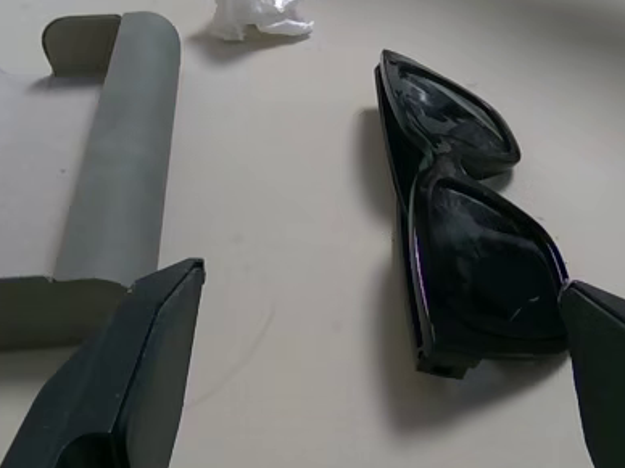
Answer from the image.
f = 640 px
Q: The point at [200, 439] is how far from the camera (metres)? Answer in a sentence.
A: The range from the camera to the point at [200, 439] is 0.161 metres.
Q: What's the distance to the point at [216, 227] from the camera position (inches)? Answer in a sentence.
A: The distance from the camera to the point at [216, 227] is 8.6 inches.
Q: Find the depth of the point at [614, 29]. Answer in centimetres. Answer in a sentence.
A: The distance from the camera to the point at [614, 29] is 31.8 centimetres.
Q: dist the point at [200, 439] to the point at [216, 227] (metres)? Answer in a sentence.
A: The distance separating the point at [200, 439] and the point at [216, 227] is roughly 0.080 metres.
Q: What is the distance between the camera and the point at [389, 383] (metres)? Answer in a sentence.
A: The point at [389, 383] has a depth from the camera of 0.172 metres.
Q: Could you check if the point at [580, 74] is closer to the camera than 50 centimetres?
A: Yes.
